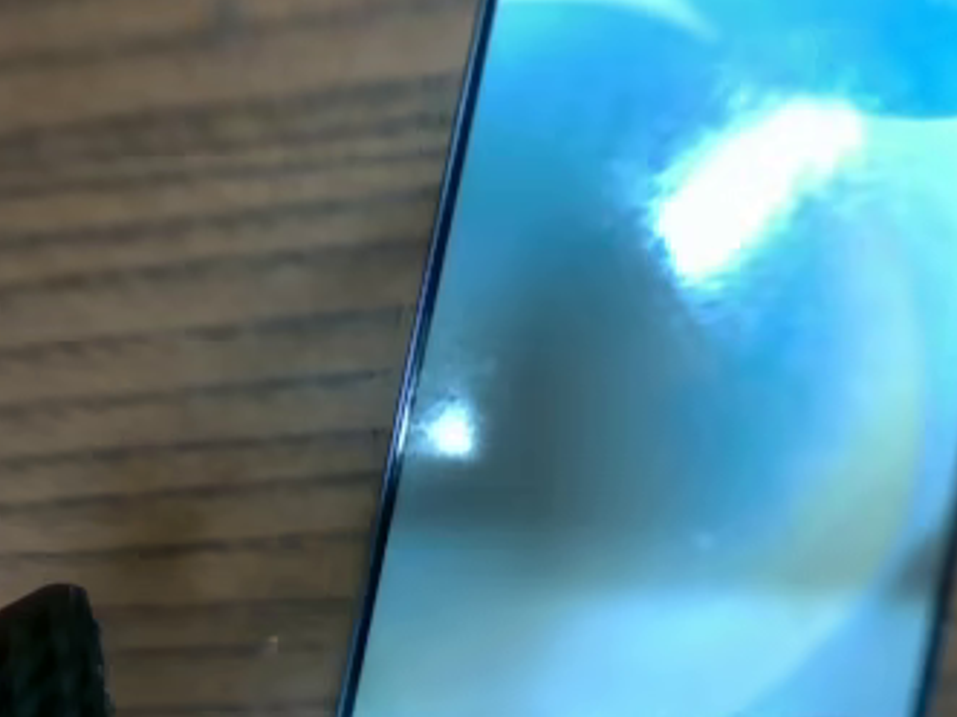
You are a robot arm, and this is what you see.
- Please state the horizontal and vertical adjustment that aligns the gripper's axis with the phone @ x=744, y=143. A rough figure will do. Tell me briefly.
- The move is 25 mm right and 38 mm up.
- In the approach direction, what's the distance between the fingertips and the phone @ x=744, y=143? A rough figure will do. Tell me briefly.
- Around 49 mm to go.
